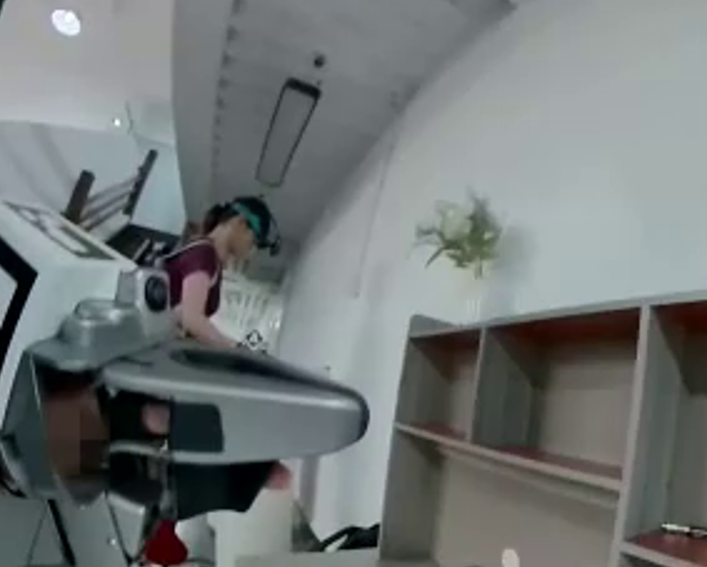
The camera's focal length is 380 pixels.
Input: Given point 420,298 and point 700,563, return the one farther from the camera. Answer in JSON.
Output: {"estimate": "point 420,298"}
Input: Am I right that point 258,281 is closer to the camera than point 336,355, or not? Answer in JSON.
Output: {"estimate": false}
Input: point 241,375 further from lens than point 638,103
Answer in JSON.
Output: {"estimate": false}
Input: Please tell me the depth of point 530,343 as seen from the camera. Give it in metres. Answer in JSON.
Output: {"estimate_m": 0.635}
